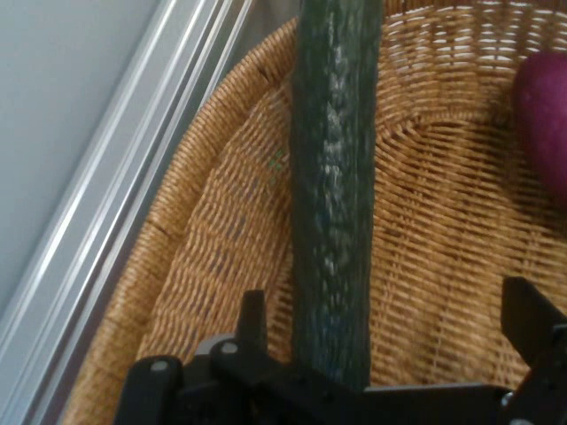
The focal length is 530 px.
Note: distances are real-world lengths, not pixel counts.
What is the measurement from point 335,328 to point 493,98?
0.16 meters

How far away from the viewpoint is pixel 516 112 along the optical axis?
258mm

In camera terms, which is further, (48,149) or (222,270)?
(48,149)

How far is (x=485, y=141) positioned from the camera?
284 millimetres

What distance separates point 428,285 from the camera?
0.26 metres

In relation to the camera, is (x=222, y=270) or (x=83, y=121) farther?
(x=83, y=121)

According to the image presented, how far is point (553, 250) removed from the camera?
254 millimetres

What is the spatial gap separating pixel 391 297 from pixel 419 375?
3.9 cm

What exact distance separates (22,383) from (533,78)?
0.32 meters

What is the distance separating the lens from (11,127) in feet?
1.12

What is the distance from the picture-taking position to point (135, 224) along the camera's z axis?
34.6 cm

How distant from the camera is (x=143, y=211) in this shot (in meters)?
0.35

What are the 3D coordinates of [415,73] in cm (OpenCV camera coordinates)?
(7.3, -7.7, 30.0)

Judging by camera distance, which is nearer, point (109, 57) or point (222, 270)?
point (222, 270)

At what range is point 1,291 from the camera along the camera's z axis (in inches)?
13.41

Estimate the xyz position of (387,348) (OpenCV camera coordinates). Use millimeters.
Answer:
(50, 66, 258)

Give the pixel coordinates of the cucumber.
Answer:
[335, 178]

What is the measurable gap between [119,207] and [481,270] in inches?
8.58
